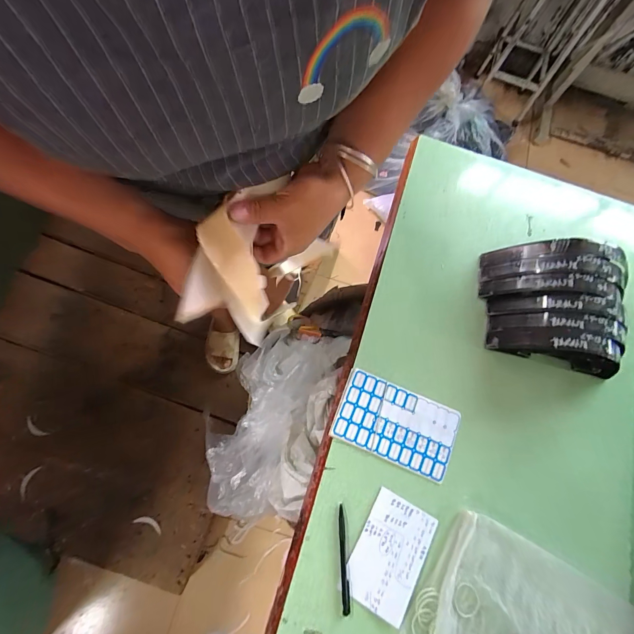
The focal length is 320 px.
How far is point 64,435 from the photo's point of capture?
103.2 cm

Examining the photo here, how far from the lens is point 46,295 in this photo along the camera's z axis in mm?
1093

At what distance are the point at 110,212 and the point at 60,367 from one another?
1070 mm

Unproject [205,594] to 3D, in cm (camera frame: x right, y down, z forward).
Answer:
(-35.8, 89.1, 99.9)

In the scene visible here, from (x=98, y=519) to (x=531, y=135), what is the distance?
2435mm

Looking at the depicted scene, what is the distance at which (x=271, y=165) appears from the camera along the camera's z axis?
29.2 centimetres

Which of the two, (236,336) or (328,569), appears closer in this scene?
(328,569)

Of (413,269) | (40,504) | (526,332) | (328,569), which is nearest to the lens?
(328,569)

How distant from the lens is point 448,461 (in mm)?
523

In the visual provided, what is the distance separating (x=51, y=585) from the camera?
930mm

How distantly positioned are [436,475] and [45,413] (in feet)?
4.001

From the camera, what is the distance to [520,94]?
5.450ft

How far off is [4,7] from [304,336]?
0.730 m

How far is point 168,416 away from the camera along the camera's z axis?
3.619 ft

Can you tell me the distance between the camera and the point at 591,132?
66.38 inches

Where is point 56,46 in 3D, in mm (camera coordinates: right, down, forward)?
(-116, -121, 142)

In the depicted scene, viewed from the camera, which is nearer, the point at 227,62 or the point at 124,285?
the point at 227,62

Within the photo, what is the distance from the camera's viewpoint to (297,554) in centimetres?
47.1

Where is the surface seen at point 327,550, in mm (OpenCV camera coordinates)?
(16, 353, 471)

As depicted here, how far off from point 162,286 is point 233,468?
76.4cm

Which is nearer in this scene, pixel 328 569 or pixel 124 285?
pixel 328 569

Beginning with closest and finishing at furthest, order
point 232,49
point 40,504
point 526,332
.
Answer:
point 232,49
point 526,332
point 40,504

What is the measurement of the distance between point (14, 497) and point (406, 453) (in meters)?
1.194
